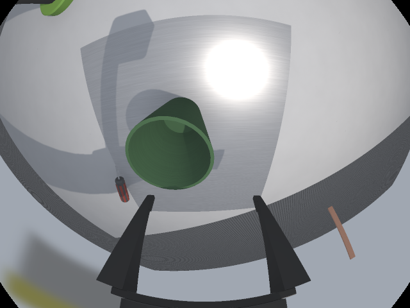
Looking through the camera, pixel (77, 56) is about 131 mm away.
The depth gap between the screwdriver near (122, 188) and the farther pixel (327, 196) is 1315 mm.
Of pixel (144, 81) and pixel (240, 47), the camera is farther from pixel (144, 81).
